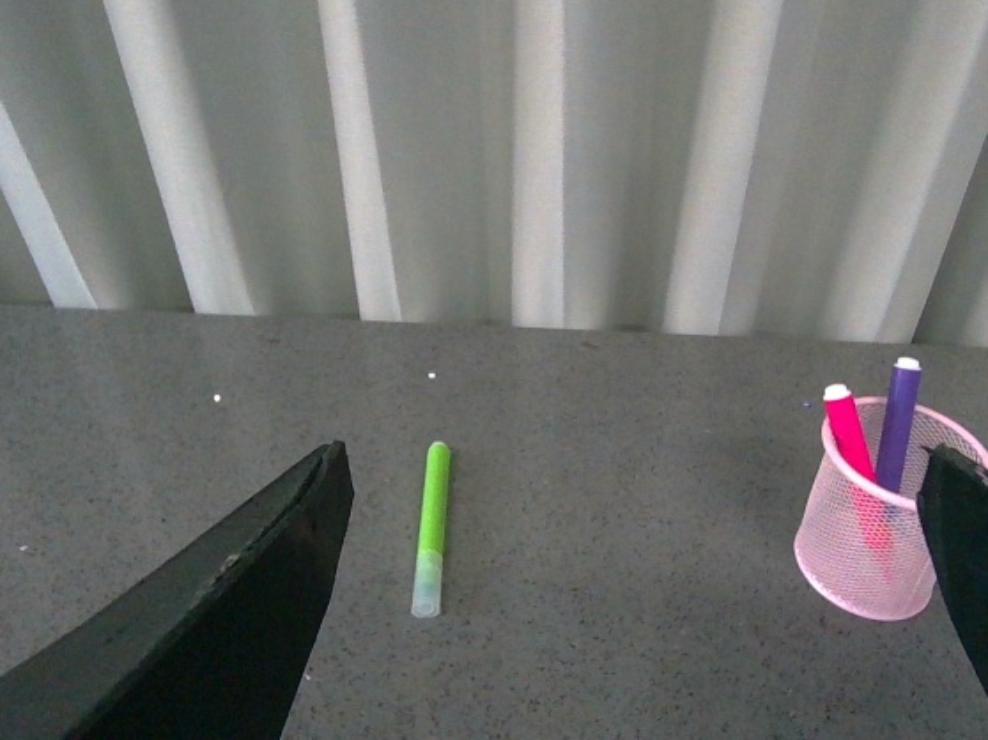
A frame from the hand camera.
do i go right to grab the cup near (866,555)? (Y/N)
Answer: Y
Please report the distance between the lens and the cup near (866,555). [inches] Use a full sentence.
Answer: The cup near (866,555) lies at roughly 15.2 inches from the camera.
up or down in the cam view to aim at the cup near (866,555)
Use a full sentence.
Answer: In the camera picture, the jaws need to travel toward the cup near (866,555) by going down.
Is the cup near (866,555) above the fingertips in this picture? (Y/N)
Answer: N.
